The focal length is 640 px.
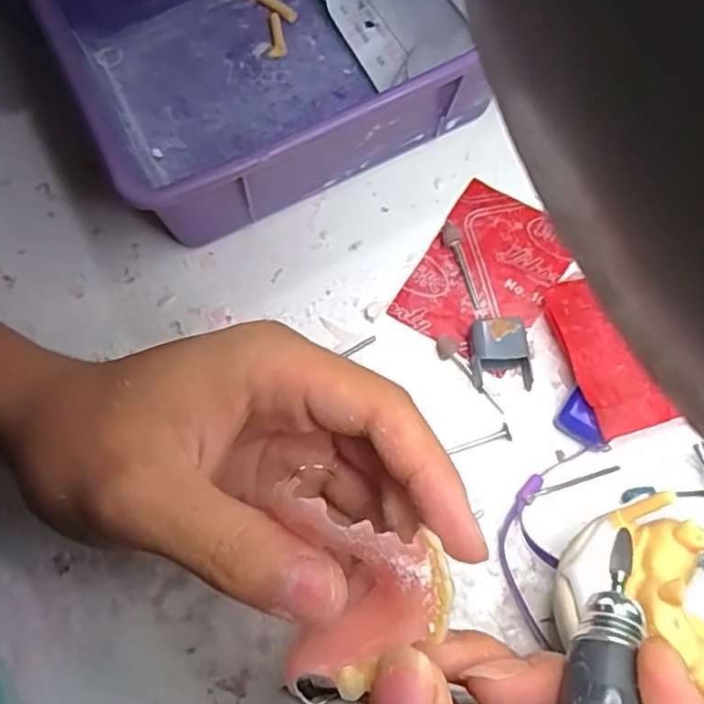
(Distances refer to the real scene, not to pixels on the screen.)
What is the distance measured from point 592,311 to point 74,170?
25.4cm

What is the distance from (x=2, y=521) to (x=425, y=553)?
20.5cm

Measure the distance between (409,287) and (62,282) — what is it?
6.34 inches

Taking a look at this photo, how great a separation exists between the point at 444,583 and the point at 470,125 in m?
0.246

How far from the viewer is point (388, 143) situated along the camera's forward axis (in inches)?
11.68

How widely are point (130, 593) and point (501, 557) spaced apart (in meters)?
0.147

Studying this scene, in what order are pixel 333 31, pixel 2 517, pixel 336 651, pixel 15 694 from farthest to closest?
pixel 333 31 > pixel 2 517 > pixel 15 694 > pixel 336 651

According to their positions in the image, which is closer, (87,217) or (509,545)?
(509,545)

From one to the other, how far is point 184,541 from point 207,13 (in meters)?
0.299

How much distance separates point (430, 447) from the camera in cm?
16.1

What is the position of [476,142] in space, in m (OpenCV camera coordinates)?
(0.062, -0.105, 0.321)

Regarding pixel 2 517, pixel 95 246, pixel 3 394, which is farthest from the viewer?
pixel 95 246

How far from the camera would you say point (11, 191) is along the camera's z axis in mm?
317

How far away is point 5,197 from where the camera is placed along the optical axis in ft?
1.035

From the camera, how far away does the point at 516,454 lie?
0.266m

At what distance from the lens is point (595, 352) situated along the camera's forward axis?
0.859 ft

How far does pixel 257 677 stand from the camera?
0.241m

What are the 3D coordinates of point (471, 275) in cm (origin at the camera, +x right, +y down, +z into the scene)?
(5.5, -3.5, 29.3)

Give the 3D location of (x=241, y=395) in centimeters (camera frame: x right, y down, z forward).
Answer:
(-3.0, 1.2, 17.1)

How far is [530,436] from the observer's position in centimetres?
26.9

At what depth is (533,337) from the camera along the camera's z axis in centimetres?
28.5

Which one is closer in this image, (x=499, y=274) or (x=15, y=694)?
(x=15, y=694)

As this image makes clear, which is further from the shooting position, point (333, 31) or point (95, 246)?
point (333, 31)
